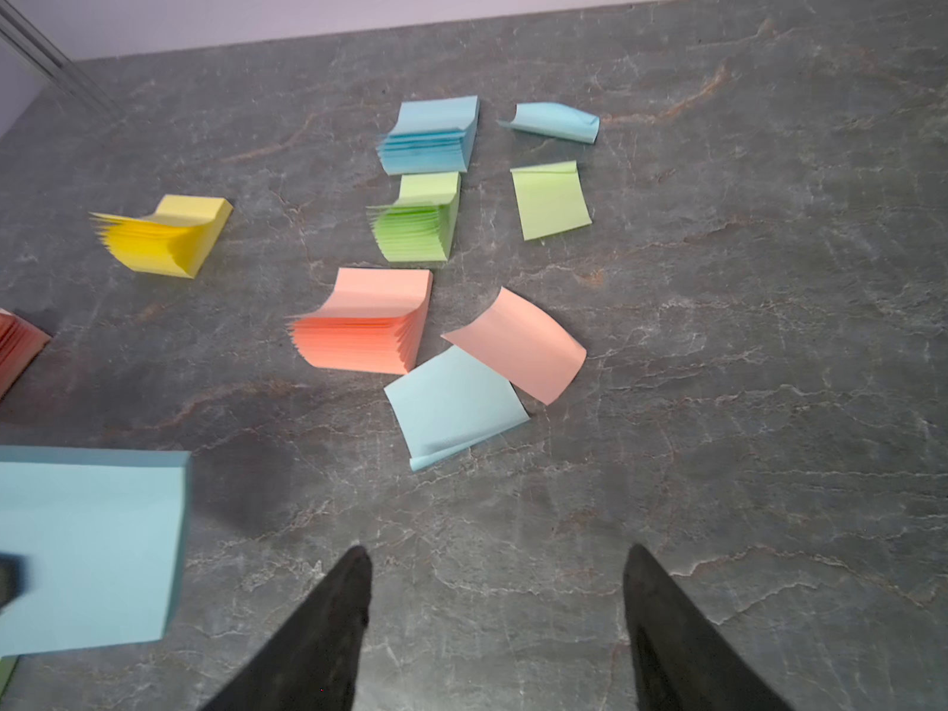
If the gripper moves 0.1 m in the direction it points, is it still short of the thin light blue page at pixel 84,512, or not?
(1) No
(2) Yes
1
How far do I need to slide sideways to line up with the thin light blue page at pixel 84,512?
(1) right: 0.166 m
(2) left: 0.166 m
2
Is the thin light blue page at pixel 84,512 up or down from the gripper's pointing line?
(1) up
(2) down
2
